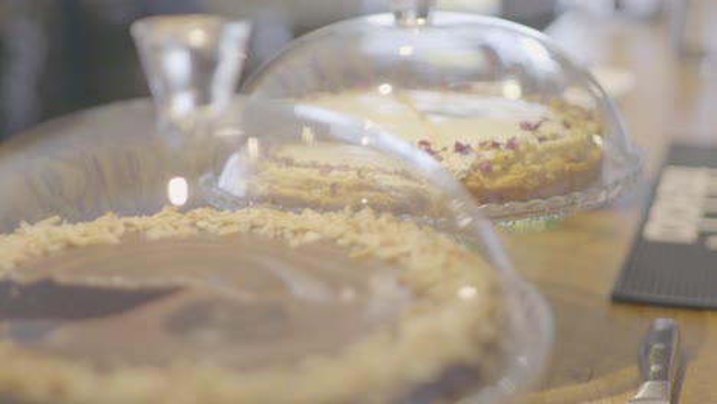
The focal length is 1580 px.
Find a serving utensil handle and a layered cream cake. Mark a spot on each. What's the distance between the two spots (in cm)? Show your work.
Serving utensil handle: at (659, 351), depth ≈ 112.3 cm
Layered cream cake: at (487, 136), depth ≈ 118.3 cm
Difference in the image plane ≈ 19.4 cm
Depth difference = 118.3 - 112.3 = 6.0 cm
Distance = √(difference in the image plane² + depth difference²) = √(19.4² + 6.0²) = 20.3 cm
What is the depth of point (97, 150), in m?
1.044
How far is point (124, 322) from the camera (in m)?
0.855
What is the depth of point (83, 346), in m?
0.837
